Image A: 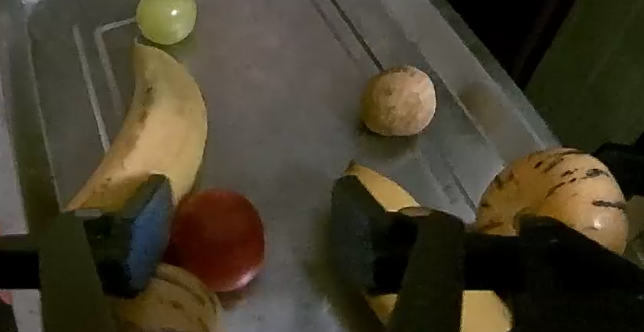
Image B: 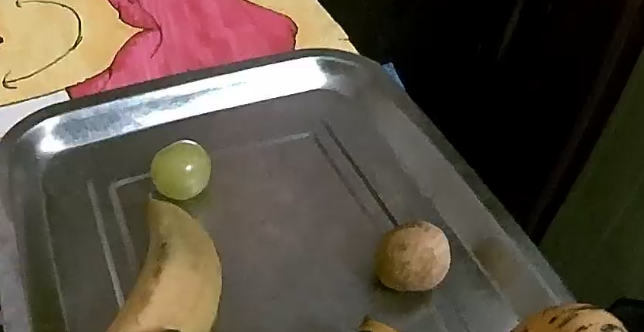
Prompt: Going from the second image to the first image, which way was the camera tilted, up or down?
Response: down

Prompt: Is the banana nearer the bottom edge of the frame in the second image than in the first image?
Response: yes

